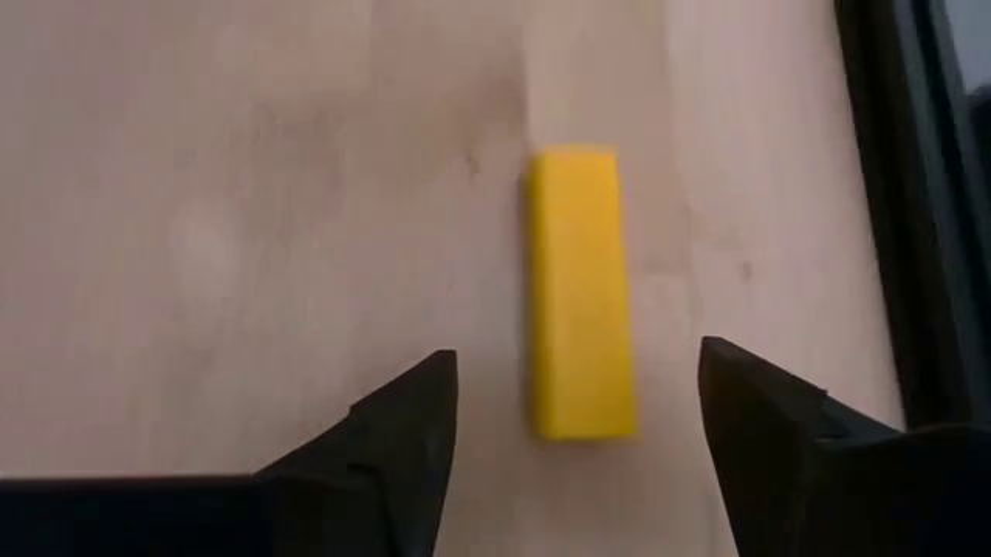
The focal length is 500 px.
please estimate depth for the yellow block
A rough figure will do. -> 5 inches
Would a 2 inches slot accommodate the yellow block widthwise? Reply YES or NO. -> YES
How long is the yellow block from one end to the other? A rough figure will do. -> 3 inches
